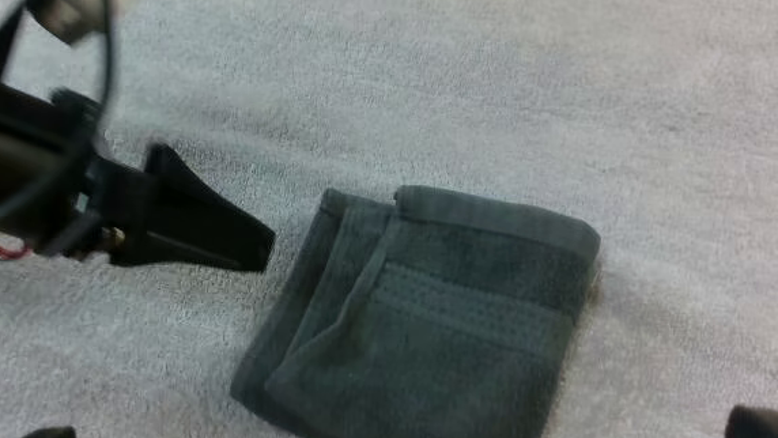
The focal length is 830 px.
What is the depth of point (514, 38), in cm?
51.9
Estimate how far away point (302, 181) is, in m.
0.506
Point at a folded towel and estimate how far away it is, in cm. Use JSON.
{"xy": [431, 343], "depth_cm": 43.7}
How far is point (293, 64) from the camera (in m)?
0.551
